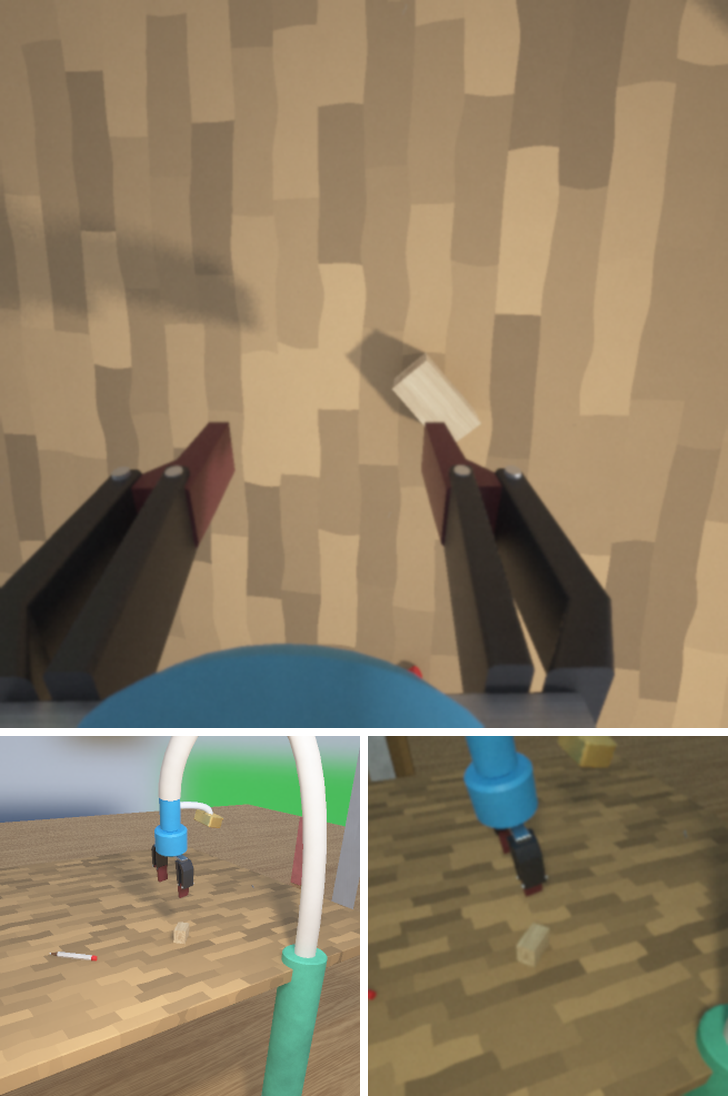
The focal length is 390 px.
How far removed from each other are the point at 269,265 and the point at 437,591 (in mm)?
248

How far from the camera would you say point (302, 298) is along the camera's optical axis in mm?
250

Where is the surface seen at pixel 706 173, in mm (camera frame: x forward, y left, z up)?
(210, -183, 102)

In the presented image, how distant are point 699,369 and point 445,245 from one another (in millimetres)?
163

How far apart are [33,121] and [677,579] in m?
0.508

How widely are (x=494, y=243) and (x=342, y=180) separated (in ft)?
0.320

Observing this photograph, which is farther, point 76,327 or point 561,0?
point 76,327

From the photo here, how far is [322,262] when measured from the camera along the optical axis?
244 mm

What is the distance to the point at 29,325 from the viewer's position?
279mm

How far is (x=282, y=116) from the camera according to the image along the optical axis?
0.764 ft

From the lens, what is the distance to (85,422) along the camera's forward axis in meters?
0.287

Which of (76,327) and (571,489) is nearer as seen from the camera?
(571,489)

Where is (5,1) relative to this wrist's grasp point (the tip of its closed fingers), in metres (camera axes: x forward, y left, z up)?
(0.092, 0.208, 0.256)

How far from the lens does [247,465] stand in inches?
10.85

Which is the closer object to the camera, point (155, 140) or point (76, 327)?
point (155, 140)

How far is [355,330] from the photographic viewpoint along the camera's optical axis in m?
0.249

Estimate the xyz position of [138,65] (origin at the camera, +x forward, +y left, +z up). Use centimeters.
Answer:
(23.9, 13.8, 18.2)

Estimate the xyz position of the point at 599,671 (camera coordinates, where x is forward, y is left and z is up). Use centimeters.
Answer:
(6.6, -4.0, -5.2)

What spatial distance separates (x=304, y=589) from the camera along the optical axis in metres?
0.287

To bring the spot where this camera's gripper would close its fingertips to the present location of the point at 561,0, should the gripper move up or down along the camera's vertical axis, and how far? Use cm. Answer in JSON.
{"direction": "up", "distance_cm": 22.2}

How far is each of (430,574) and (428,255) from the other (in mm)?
215

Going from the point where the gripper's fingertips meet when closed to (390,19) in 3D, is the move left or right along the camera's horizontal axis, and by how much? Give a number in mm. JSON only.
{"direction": "right", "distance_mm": 29}

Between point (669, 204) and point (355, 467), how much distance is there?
23.9 centimetres

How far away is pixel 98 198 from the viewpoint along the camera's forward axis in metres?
0.256

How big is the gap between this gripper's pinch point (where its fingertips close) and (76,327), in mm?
232
